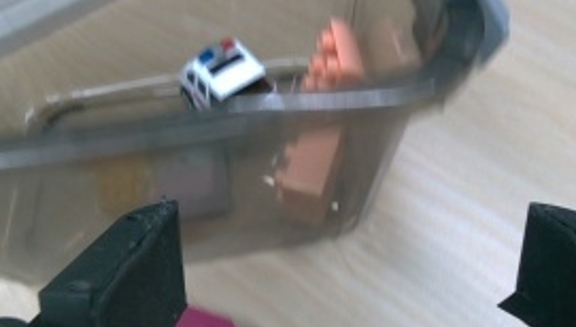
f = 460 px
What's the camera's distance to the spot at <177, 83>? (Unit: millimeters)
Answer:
299 millimeters
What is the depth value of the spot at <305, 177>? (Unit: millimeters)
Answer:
170 millimeters
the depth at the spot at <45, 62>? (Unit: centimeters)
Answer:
32 centimeters
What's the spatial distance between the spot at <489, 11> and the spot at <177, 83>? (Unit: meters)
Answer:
0.20 meters
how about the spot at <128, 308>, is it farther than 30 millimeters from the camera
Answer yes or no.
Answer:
yes
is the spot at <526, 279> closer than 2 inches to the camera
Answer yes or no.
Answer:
no
